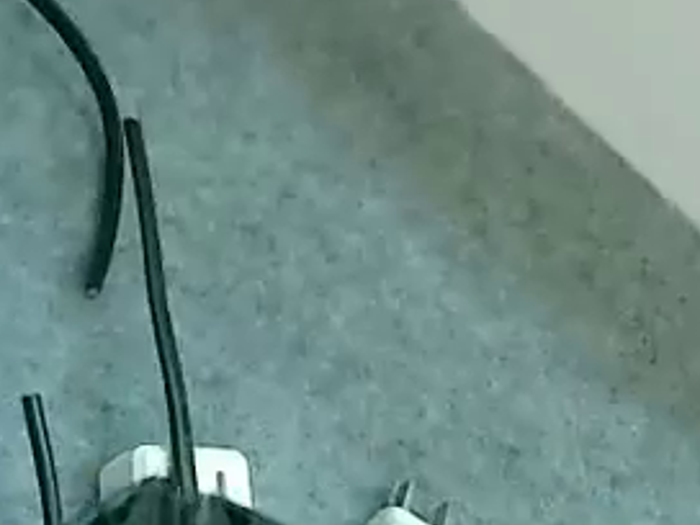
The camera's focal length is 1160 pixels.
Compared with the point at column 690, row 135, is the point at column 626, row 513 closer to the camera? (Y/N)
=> Y
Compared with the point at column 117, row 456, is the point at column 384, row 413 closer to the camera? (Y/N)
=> N
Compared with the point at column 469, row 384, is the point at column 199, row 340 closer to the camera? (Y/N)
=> Y
